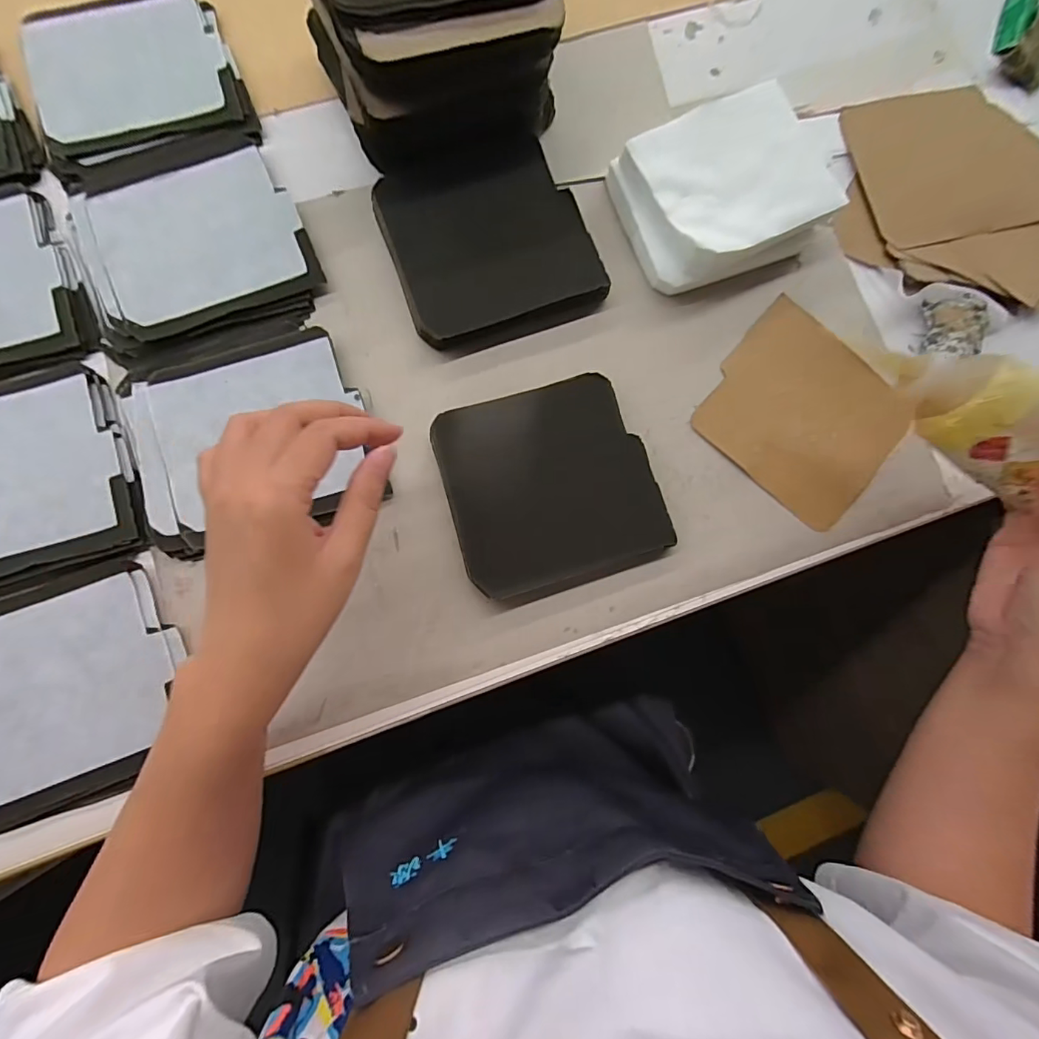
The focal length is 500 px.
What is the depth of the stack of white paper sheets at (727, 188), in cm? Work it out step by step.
Opposite edges: (625, 233), (825, 144)
Physical size: about 16.0 cm
Apparent size = sqrt((825 - 625)^2 + (233 - 144)^2) = 219 px
Depth = focal length * physical size / apparent size = 500 * 16.0 / 219 = 36.5 cm
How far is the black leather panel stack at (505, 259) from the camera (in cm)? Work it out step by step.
Opposite edges: (399, 280), (583, 218)
Physical size: about 14.1 cm
Apparent size = sqrt((583 - 399)^2 + (280 - 218)^2) = 194 px
Depth = focal length * physical size / apparent size = 500 * 14.1 / 194 = 36.3 cm
